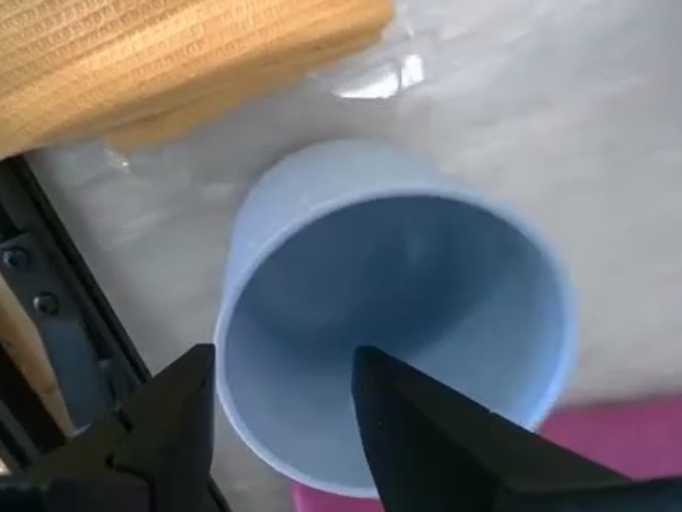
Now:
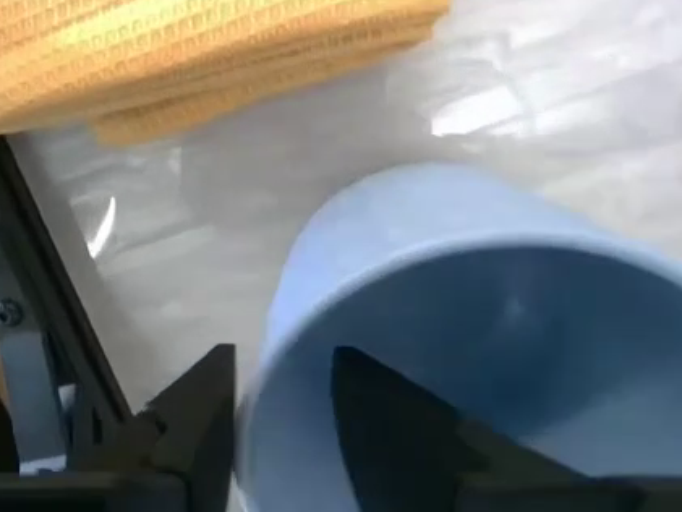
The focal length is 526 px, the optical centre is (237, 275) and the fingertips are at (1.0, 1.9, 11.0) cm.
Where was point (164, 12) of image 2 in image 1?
[173, 38]
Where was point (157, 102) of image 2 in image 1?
[166, 111]
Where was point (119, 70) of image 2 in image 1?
[141, 88]
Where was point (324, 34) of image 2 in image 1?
[301, 47]
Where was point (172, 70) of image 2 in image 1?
[184, 85]
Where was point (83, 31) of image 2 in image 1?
[105, 59]
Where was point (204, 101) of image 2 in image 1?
[202, 105]
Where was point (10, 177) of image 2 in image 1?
[30, 186]
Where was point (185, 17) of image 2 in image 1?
[191, 41]
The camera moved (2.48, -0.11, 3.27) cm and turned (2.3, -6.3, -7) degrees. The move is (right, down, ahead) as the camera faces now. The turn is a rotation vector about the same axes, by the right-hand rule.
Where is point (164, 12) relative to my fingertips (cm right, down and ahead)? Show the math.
Same point in image 1: (173, 38)
Lens distortion: small
Without the rotation = (173, 38) rotated by (-2.3, 6.3, 7) degrees = (259, 61)
Disparity in x = 259 - 164 = 95 px
Pixels from centre = 259 - 237 = 22 px
Depth = (focal length · move right - pixels from centre · move ahead) / disparity = (526 · 2.48 - 22 · 3.27) / 95 = (1304.48 - 71.94) / 95 = 1232.54 / 95 = 13.0 cm
Right of the camera = (x - centre x) · depth / focal length = (164 - 237) · 13.0 / 526 = -1.8 cm
Down from the camera = (y - centre y) · depth / focal length = (12 - 275) · 13.0 / 526 = -6.5 cm
From the fingertips = (right, down, depth) - fingertips = (-1.8, -6.5, 13.0) - (1.0, 1.9, 11.0) = (-2.8, -8.4, 2.0) cm
Is that point where the fingertips would close? no
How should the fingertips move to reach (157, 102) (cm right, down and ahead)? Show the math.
Same point in image 1: (166, 111)
Lens distortion: small
Without the rotation = (166, 111) rotated by (-2.3, 6.3, 7) degrees = (243, 131)
Disparity in x = 243 - 157 = 86 px
Pixels from centre = 243 - 237 = 6 px
Depth = (focal length · move right - pixels from centre · move ahead) / disparity = (526 · 2.48 - 6 · 3.27) / 86 = (1304.48 - 19.62) / 86 = 1284.86 / 86 = 14.9 cm
Right of the camera = (x - centre x) · depth / focal length = (157 - 237) · 14.9 / 526 = -2.3 cm
Down from the camera = (y - centre y) · depth / focal length = (102 - 275) · 14.9 / 526 = -4.9 cm
From the fingertips = (right, down, depth) - fingertips = (-2.3, -4.9, 14.9) - (1.0, 1.9, 11.0) = (-3.3, -6.8, 3.9) cm
Is that point where the fingertips would close? no
